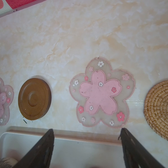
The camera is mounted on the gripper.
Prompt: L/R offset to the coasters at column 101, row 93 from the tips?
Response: right 36 mm

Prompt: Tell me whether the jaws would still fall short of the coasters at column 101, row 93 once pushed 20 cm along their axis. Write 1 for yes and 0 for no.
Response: 0

